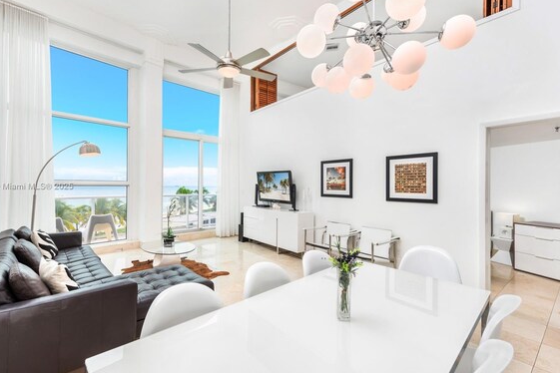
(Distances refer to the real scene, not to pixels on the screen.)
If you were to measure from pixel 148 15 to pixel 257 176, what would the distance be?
3.59 meters

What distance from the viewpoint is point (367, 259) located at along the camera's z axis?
395cm

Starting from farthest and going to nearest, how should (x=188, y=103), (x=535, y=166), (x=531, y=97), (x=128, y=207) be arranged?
1. (x=188, y=103)
2. (x=128, y=207)
3. (x=535, y=166)
4. (x=531, y=97)

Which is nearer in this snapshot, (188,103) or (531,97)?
(531,97)

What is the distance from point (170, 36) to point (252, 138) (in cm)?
260

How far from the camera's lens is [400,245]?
364 centimetres

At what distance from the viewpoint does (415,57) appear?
137cm

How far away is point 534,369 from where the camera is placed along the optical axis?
6.44 ft

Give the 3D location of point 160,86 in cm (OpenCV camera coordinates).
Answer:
(-240, -199, 508)

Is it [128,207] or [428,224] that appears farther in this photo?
[128,207]

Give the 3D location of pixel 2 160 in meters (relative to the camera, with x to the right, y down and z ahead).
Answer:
(-3.90, -0.37, 3.43)

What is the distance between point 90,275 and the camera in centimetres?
244

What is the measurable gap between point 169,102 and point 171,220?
8.60ft

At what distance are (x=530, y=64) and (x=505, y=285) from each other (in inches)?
101

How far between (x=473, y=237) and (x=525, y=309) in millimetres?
815

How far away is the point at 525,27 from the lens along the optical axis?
274cm

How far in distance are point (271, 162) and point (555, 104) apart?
13.8 feet

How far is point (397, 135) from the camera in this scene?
368cm

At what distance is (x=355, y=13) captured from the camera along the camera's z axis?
13.4ft

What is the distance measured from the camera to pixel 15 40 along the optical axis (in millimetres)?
3557

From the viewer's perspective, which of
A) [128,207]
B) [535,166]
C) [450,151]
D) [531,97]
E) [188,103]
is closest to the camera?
[531,97]

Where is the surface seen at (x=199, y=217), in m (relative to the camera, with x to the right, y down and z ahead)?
(-1.95, 0.76, 6.15)

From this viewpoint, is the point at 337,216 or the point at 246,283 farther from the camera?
the point at 337,216
